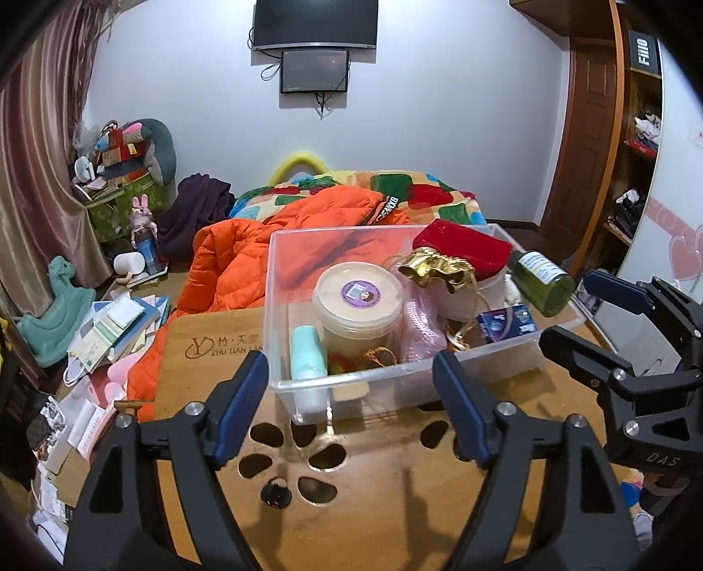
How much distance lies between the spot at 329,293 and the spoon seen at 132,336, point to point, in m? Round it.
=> No spoon visible.
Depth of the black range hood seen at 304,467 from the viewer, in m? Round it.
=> Black range hood not found.
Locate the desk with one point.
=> 395,504
